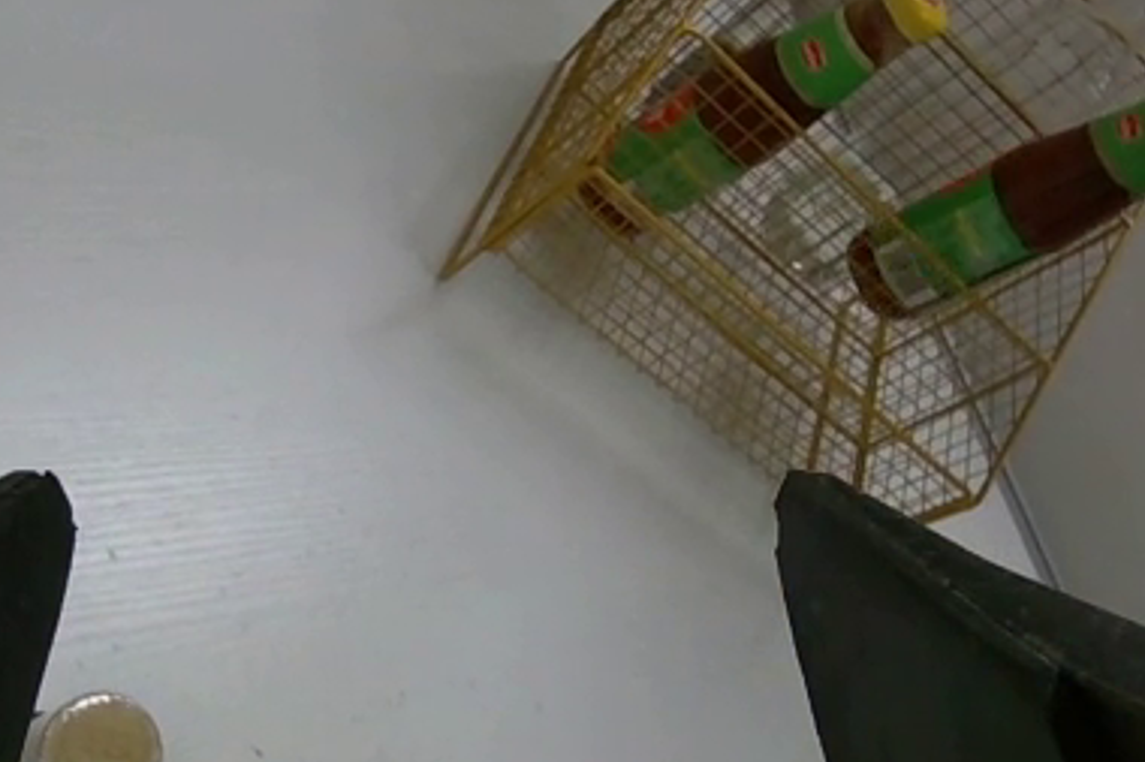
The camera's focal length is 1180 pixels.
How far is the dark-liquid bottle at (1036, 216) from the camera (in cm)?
55.2
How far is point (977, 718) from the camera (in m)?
0.09
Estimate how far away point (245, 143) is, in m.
0.55
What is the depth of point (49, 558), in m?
0.14
